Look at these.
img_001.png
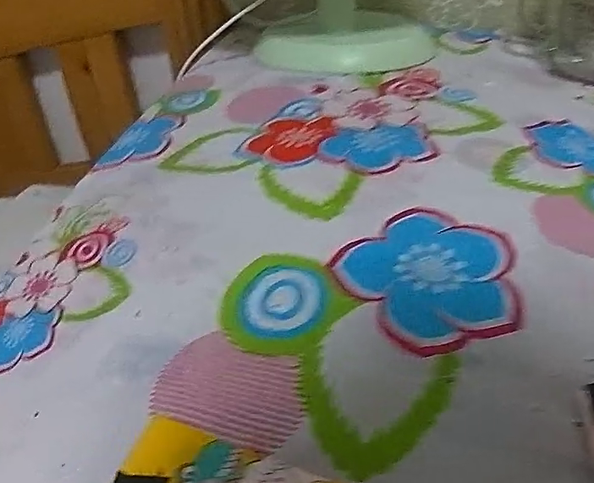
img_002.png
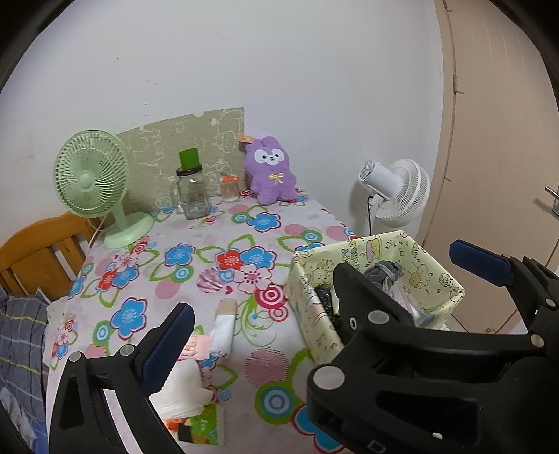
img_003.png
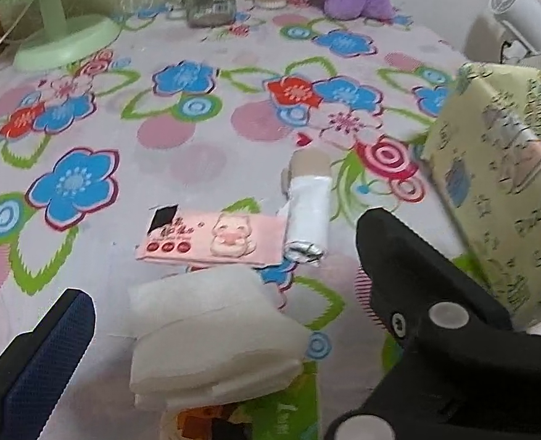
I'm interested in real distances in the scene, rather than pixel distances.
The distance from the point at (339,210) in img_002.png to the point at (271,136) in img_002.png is 45.4 centimetres.
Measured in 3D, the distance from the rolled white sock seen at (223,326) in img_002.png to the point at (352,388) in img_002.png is 26.3 centimetres.
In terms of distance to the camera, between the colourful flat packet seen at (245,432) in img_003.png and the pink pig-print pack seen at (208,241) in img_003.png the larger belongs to the pink pig-print pack.
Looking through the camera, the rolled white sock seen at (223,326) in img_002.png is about 27.4 centimetres away.
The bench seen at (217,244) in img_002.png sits 45.8 centimetres from the camera.
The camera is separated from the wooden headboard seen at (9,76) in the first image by 64.1 centimetres.
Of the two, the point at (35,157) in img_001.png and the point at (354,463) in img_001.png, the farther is the point at (35,157) in img_001.png.
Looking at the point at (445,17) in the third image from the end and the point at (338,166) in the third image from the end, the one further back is the point at (445,17) in the third image from the end.
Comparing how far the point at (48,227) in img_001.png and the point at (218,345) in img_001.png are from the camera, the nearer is the point at (218,345) in img_001.png.
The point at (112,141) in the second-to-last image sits 31.1 centimetres from the camera.
